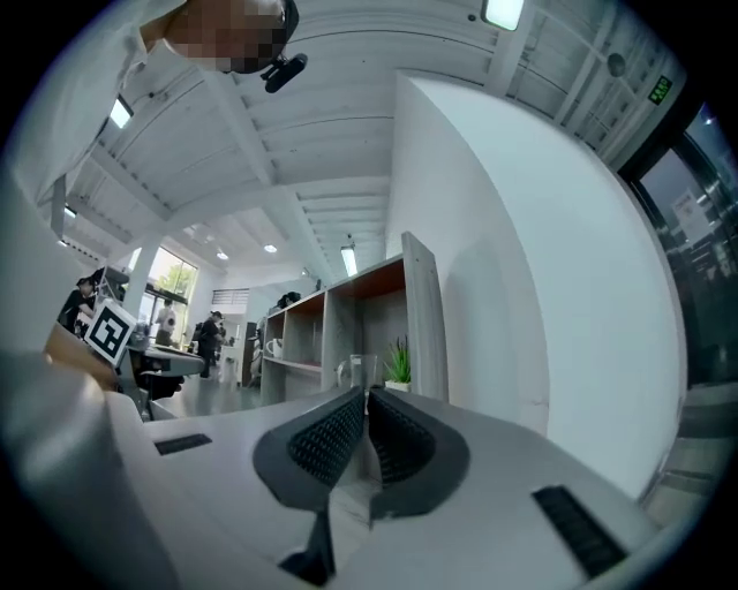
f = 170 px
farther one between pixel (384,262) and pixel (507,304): pixel (384,262)
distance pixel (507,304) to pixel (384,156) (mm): 1867
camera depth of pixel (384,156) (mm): 1423
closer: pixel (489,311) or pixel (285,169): pixel (489,311)
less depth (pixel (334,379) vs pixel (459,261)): pixel (459,261)
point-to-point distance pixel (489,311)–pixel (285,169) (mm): 2170
